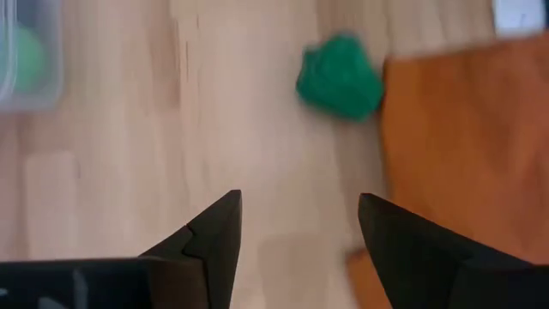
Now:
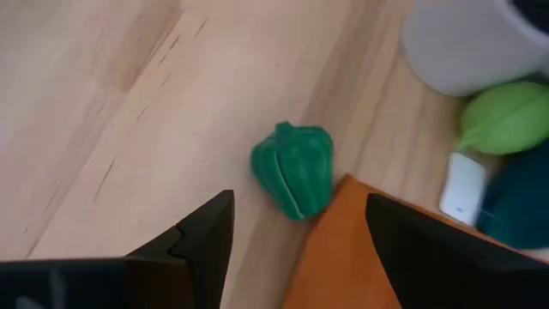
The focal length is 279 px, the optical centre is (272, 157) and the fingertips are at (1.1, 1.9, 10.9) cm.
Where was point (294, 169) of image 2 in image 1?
[339, 81]
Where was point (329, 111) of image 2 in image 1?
[340, 12]
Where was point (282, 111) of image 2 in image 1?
[299, 37]
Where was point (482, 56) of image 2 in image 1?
out of view
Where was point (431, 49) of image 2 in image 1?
out of view
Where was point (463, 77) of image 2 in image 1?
out of view
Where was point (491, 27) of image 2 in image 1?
out of view
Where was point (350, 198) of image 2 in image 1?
[401, 75]
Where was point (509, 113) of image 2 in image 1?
out of view
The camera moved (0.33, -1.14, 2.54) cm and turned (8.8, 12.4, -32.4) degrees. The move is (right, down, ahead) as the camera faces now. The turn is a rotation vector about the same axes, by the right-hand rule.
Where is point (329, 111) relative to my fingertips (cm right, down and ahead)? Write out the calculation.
Same point in image 1: (340, 12)
Lens distortion: small
Corrected for the turn = (340, 12) rotated by (-8.8, -12.4, 32.4) degrees = (328, 103)
Disparity in y = 103 - 111 = -8 px, too small to triangulate
Depth ≈ 21.0 cm
Right of the camera = (x - centre x) * depth / focal length = (329 - 272) * 21.0 / 279 = 4.3 cm
Down from the camera = (y - centre y) * depth / focal length = (111 - 157) * 21.0 / 279 = -3.5 cm
Offset = (right, down, depth) - fingertips = (4.3, -3.5, 21.0) - (1.1, 1.9, 10.9) = (3.2, -5.4, 10.1) cm
Between the fingers? no
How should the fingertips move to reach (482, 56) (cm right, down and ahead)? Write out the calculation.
Same point in image 1: out of view, so can't triangulate
Depth ≈ 18.0 cm
Right of the camera ≈ 13.8 cm
Down from the camera ≈ -6.6 cm
Offset = (right, down, depth) - fingertips = (13.8, -6.6, 18.0) - (1.1, 1.9, 10.9) = (12.7, -8.5, 7.1) cm
Between the fingers? no
